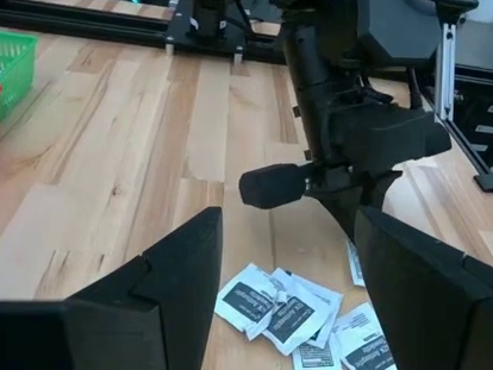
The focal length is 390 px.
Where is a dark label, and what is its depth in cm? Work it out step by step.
Position in the image: (244, 298)
Opposite edges: (231, 290), (265, 313)
Span in the image = sqrt((265 - 231)^2 + (313 - 290)^2) = 41 px
Physical span: about 3.1 cm
Distance = focal length * physical span / span in the image = 390 * 3.1 / 41 = 29.5 cm
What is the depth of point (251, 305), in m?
0.290
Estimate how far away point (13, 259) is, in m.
0.288
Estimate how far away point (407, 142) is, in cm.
26.7
